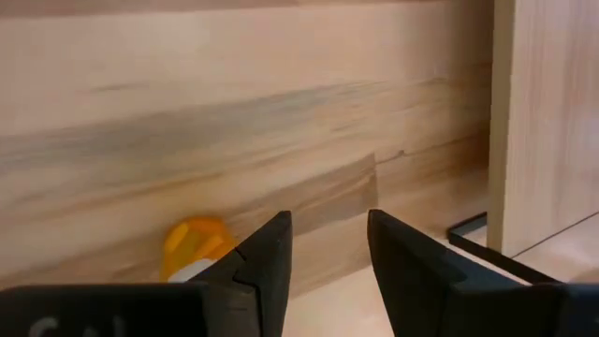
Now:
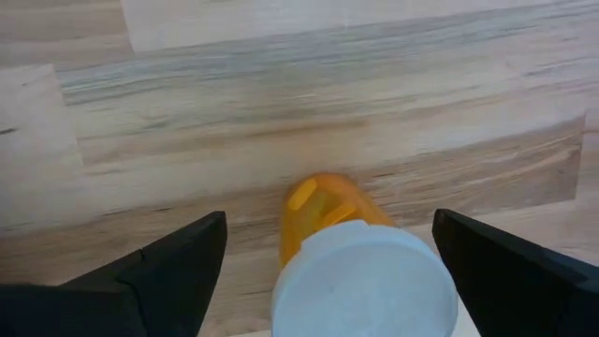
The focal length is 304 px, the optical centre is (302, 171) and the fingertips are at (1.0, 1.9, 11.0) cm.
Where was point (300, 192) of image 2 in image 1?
[175, 234]
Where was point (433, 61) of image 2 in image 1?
[268, 126]
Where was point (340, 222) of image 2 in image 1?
[209, 254]
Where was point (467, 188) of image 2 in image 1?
[306, 211]
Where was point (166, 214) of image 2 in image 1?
[48, 274]
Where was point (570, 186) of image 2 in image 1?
[374, 200]
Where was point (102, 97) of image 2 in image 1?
out of view
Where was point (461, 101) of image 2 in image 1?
[292, 151]
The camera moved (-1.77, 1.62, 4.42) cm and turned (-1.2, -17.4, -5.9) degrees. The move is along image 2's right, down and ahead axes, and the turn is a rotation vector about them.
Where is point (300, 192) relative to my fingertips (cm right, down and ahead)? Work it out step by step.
Match in image 1: (175, 234)
Lens distortion: small
With the camera's turn undone = (175, 234) rotated by (1.2, 17.4, 5.9) degrees = (269, 215)
Shift in x = 269 - 300 = -31 px
Pixels from centre = 269 - 302 = -33 px
Depth = (focal length × move right - pixels from centre × move ahead) / shift = (304 × (-1.77) - (-33) × 4.42) / (-31) = (-538.08 - (-145.86)) / (-31) = -392.22 / (-31) = 12.7 cm
Right of the camera = (x - centre x) × depth / focal length = (300 - 302) × 12.7 / 304 = -0.1 cm
Down from the camera = (y - centre y) × depth / focal length = (192 - 171) × 12.7 / 304 = 0.9 cm
From the fingertips = (right, down, depth) - fingertips = (-0.1, 0.9, 12.7) - (1.0, 1.9, 11.0) = (-1.1, -1.0, 1.7) cm
If I closed now, would that point be between the fingertips? no
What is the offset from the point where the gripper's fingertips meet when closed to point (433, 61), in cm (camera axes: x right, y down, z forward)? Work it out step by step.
Match in image 1: (268, 126)
Lens distortion: small
With the camera's turn undone = (268, 126) rotated by (1.2, 17.4, 5.9) degrees = (366, 120)
Shift in x = 366 - 433 = -67 px
Pixels from centre = 366 - 302 = 64 px
Depth = (focal length × move right - pixels from centre × move ahead) / shift = (304 × (-1.77) - 64 × 4.42) / (-67) = (-538.08 - 282.88) / (-67) = -820.96 / (-67) = 12.3 cm
Right of the camera = (x - centre x) × depth / focal length = (433 - 302) × 12.3 / 304 = 5.3 cm
Down from the camera = (y - centre y) × depth / focal length = (61 - 171) × 12.3 / 304 = -4.5 cm
From the fingertips = (right, down, depth) - fingertips = (5.3, -4.5, 12.3) - (1.0, 1.9, 11.0) = (4.3, -6.4, 1.3) cm
If I closed now, would that point be between the fingertips? no
